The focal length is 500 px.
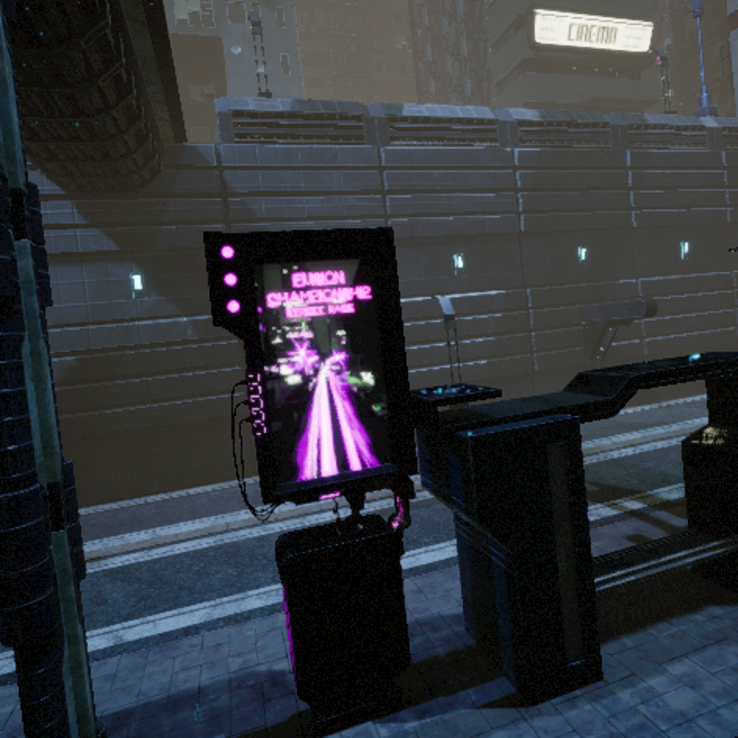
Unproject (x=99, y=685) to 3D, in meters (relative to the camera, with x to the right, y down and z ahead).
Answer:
(-3.96, 4.65, 7.73)

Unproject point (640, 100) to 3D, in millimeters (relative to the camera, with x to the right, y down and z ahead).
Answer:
(20720, -20485, 36602)

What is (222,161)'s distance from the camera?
17.6 metres

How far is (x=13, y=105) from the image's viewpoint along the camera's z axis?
16.7 ft

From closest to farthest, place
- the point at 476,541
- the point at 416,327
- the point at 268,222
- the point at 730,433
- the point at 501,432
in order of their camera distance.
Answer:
the point at 501,432, the point at 476,541, the point at 730,433, the point at 268,222, the point at 416,327

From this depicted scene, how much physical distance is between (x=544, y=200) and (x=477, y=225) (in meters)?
3.53

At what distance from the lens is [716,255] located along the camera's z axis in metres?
24.3

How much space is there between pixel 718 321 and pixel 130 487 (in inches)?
1065

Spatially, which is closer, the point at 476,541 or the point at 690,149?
the point at 476,541

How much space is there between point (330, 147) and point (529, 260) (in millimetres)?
9570

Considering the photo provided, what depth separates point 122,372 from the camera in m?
17.0

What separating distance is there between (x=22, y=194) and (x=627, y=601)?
995cm

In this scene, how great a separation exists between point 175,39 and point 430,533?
33539 mm

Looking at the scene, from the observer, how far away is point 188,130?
34.5 m

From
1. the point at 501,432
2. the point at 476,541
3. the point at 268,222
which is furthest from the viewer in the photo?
the point at 268,222

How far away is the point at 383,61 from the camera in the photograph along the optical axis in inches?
2261

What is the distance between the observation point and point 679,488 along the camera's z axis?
12.6 m

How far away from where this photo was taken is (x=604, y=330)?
20.8 m

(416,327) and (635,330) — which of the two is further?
(635,330)

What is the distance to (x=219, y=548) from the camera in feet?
40.4

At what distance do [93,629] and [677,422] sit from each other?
19831 millimetres

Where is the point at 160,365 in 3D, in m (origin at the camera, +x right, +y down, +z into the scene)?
(-7.08, -0.17, 17.30)

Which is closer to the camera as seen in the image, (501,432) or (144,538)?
(501,432)
